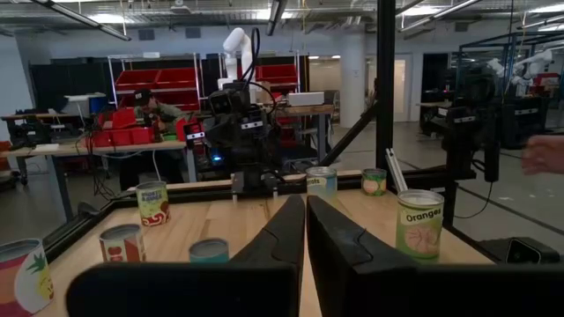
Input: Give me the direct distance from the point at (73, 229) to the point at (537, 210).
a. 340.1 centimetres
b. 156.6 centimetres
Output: a. 340.1 centimetres
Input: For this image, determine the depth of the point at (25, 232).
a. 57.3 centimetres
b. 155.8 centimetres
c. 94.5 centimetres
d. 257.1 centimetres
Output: d. 257.1 centimetres
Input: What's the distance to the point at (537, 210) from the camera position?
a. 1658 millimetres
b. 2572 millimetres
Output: b. 2572 millimetres
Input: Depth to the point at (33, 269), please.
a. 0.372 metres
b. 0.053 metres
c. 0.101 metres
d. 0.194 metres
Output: a. 0.372 metres
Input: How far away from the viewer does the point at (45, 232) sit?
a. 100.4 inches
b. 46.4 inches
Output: a. 100.4 inches
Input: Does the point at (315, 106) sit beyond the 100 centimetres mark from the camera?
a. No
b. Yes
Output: b. Yes
